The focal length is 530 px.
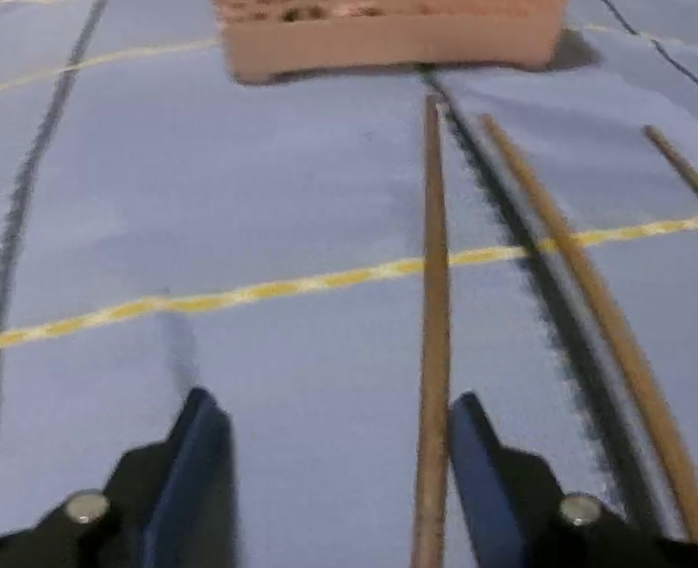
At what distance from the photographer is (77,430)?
118mm

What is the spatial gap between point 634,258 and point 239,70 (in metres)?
0.169

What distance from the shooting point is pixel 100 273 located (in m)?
0.147

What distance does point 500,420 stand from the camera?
12.7 cm

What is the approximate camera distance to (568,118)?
0.203m

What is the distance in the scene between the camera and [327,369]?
0.437ft

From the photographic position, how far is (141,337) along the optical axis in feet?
0.443

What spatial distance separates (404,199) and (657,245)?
0.301 ft

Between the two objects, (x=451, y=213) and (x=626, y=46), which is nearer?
(x=451, y=213)

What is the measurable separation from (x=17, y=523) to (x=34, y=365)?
4.5 cm

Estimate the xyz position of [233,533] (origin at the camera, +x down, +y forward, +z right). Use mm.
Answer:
(55, 107, -25)

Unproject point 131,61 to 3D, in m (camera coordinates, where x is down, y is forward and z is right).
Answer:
(-0.106, 0.222, -0.103)

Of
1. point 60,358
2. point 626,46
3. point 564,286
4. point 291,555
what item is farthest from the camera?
point 626,46

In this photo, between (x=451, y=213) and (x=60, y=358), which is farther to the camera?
(x=451, y=213)

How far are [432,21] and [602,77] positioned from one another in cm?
9.2

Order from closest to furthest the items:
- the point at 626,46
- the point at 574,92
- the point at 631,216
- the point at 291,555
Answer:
1. the point at 291,555
2. the point at 631,216
3. the point at 574,92
4. the point at 626,46

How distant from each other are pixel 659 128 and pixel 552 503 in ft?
0.635

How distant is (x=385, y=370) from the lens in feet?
0.439

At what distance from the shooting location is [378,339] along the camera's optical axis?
0.139 m

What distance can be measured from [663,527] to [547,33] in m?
0.206

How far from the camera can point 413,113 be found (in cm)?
19.9

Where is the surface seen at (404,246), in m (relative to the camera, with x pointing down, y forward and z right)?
(-0.011, 0.158, 0.017)

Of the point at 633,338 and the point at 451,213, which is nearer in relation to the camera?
the point at 633,338
